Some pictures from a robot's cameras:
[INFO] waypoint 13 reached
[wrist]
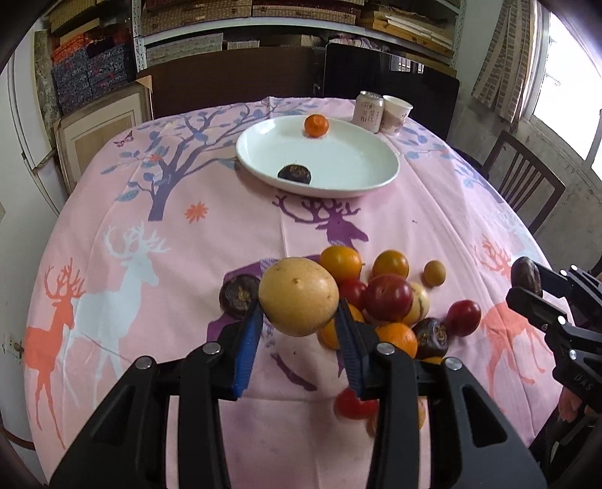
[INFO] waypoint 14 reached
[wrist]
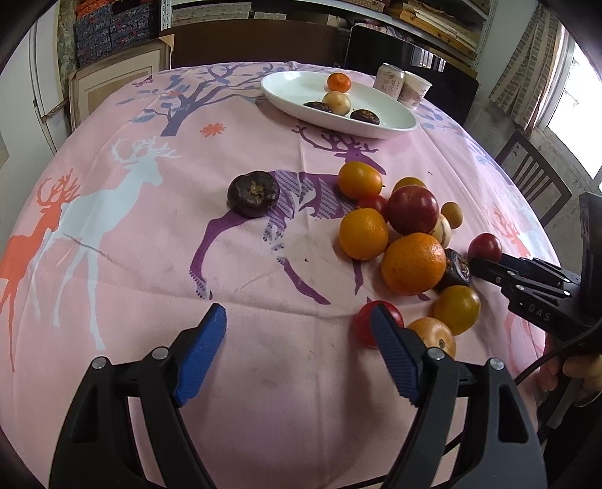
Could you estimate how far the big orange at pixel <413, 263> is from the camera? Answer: 13.0 cm
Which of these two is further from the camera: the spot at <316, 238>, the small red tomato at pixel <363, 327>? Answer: the spot at <316, 238>
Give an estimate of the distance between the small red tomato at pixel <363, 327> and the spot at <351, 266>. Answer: 5.3 cm
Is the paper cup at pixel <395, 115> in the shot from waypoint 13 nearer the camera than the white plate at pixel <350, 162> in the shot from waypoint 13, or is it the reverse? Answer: the white plate
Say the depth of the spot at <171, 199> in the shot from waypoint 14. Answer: 17.5 cm
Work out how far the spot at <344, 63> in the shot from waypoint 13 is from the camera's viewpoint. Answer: 187.8 cm
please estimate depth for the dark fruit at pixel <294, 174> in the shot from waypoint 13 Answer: 28.1 cm
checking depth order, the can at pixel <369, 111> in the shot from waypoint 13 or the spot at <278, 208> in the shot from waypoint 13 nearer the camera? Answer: the spot at <278, 208> in the shot from waypoint 13
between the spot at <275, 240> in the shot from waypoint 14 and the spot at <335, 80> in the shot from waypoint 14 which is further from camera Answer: the spot at <335, 80> in the shot from waypoint 14
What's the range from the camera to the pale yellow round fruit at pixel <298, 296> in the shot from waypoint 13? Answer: 9.8 cm
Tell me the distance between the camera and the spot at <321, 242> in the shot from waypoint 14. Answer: 17.6 cm
